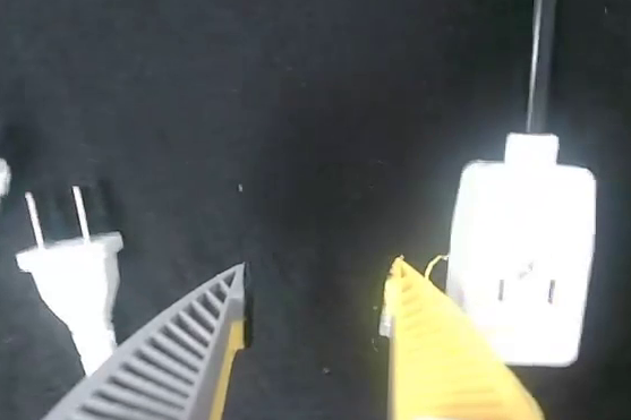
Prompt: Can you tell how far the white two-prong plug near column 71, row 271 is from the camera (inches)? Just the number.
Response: 5.3

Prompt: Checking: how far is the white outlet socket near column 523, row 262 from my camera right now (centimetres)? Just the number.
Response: 12.3

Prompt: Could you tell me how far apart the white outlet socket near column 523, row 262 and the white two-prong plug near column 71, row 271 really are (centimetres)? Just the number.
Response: 11.4

